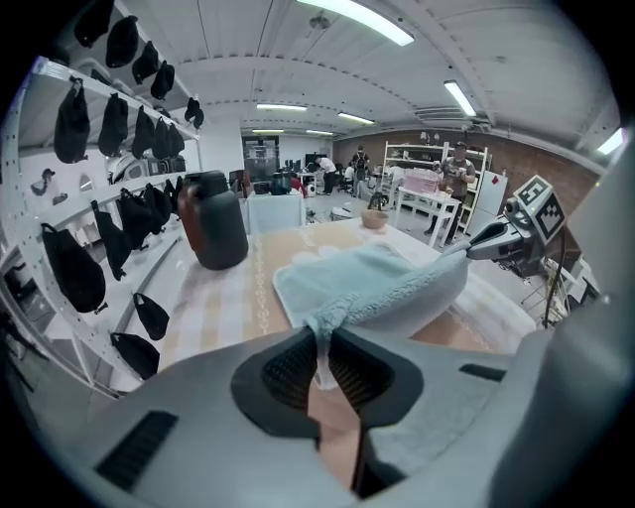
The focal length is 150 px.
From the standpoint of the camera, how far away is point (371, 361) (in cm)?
6.6

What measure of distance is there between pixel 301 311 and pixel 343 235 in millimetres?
319

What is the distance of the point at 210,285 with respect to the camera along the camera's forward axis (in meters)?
0.273

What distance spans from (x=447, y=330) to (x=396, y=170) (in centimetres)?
424.6

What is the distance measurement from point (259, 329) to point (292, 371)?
157mm

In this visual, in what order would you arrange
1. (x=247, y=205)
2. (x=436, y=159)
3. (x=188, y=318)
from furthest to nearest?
(x=436, y=159) > (x=247, y=205) > (x=188, y=318)

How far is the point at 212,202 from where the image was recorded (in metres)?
0.252

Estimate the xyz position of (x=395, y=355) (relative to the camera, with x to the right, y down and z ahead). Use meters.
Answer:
(0.039, 0.052, 0.062)

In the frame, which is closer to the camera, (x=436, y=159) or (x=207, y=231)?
(x=207, y=231)

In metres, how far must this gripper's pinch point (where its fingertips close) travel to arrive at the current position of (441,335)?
0.221

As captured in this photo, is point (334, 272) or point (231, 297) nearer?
point (231, 297)

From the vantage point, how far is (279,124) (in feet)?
13.393

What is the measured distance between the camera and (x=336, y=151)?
523.0 cm

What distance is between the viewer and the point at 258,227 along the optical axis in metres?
1.594

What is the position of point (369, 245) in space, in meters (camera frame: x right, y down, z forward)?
(0.147, -0.022, 0.414)

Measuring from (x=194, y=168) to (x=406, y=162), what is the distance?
5.939 metres

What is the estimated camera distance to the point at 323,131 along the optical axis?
4465mm

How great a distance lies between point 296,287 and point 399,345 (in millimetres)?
229

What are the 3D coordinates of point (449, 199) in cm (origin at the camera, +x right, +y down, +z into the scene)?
(169.3, -68.8, 149.5)

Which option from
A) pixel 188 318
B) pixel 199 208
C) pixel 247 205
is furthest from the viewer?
pixel 247 205

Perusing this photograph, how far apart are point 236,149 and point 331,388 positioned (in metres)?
5.338

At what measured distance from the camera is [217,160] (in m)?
3.500

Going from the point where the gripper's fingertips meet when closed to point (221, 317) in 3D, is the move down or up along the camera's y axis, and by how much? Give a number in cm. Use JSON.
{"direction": "down", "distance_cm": 5.5}

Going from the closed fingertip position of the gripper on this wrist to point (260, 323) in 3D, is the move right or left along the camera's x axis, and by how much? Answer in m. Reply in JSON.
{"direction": "left", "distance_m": 0.099}

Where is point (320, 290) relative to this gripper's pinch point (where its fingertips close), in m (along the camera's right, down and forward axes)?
(-0.003, 0.015, 0.164)

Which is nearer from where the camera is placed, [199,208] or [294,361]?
[294,361]

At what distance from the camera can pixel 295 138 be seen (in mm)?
4593
